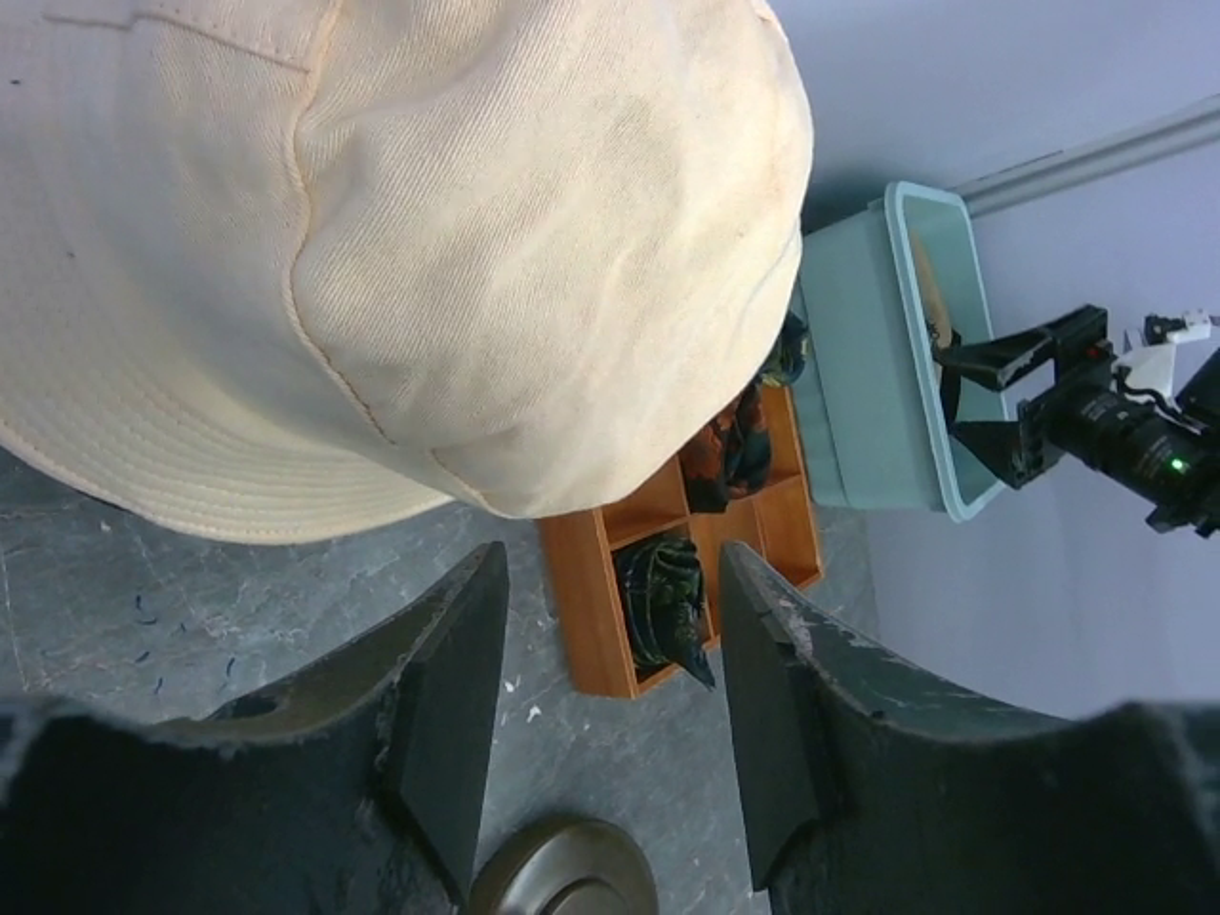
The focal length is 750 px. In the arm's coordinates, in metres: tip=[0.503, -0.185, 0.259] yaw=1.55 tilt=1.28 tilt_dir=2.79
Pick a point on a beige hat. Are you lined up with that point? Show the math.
Beige hat: at (353, 265)
Going straight down, the gripper lands at: (189, 602)
Error right in the image ≈ -0.052 m (measured in the arm's xy plane; from this camera angle, the point appears right of the landing spot)
Error up in the image ≈ 0.048 m
Image right, in the arm's axes = (cos(yaw), sin(yaw)) = (cos(1.55), sin(1.55)) = (0.021, 1.000)
Image up, in the arm's axes = (-sin(yaw), cos(yaw)) = (-1.000, 0.021)
Move = error right · image right + error up · image up = -0.052 · (0.021, 1.000) + 0.048 · (-1.000, 0.021) = (-0.049, -0.051) m
Target = tip + move = (0.503, -0.185) + (-0.049, -0.051) = (0.454, -0.236) m
Length of the move = √((-0.049)² + (-0.051)²) = 0.071 m
Lined up (within 0.02 m)? 0.071 ≥ 0.02, so no
